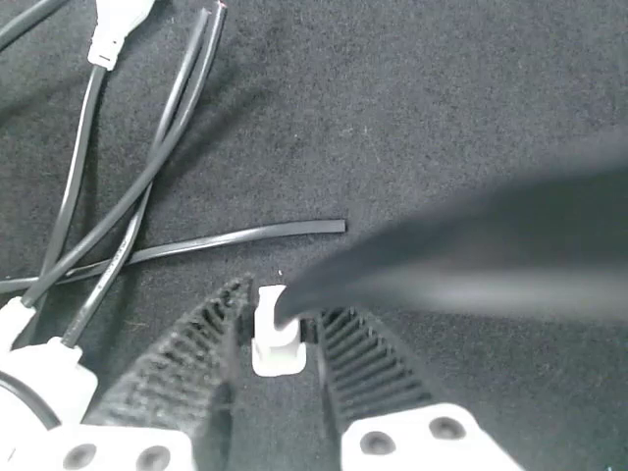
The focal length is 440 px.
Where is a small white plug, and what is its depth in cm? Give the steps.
Location: (277, 343)
Opposite edges: (254, 330), (299, 330)
Size in the image = 299 − 254 = 45 px
True size ≈ 1.2 cm
Depth = focal length × true size ÷ size in the image = 440 × 1.2 ÷ 45 = 11.7 cm
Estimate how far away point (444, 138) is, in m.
0.166
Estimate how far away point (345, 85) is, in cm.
17.0
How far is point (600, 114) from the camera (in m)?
0.163
